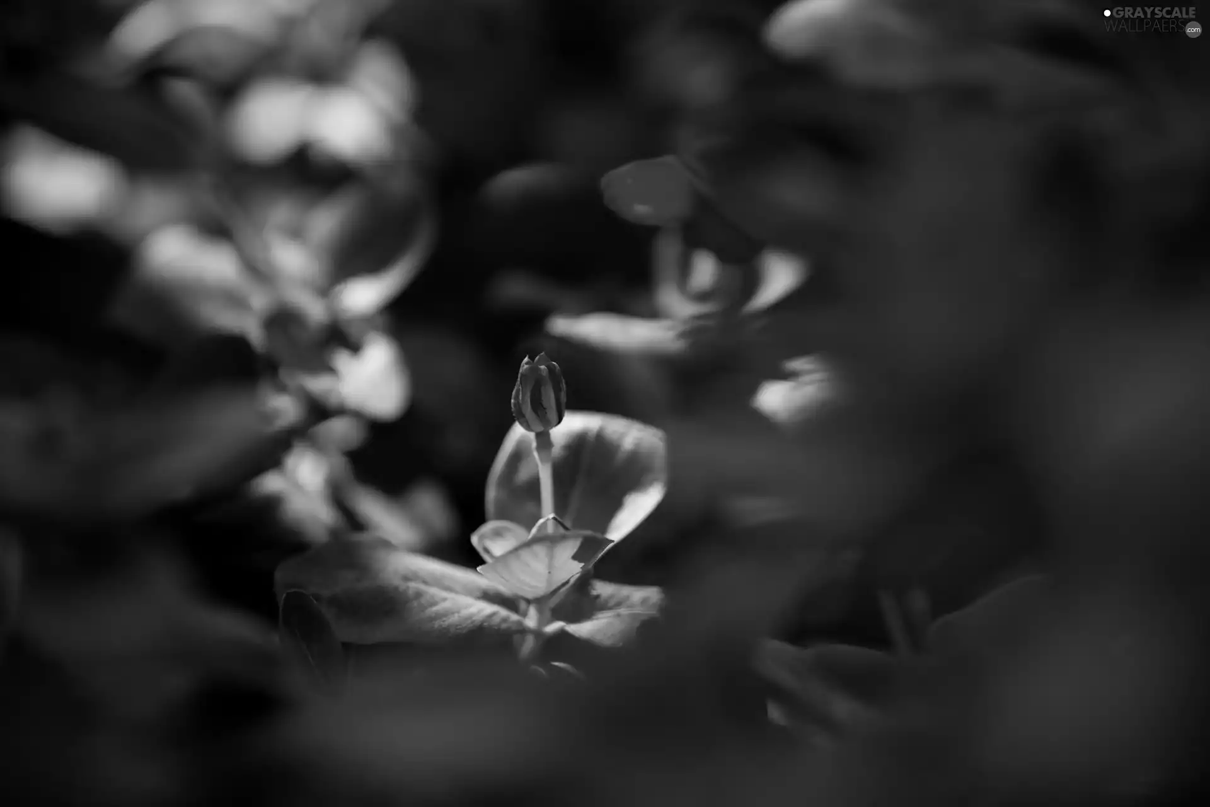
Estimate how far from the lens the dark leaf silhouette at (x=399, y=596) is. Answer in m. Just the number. 0.276
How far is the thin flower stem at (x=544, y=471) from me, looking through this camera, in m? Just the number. 0.288
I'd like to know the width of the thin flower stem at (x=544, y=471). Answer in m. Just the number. 0.003
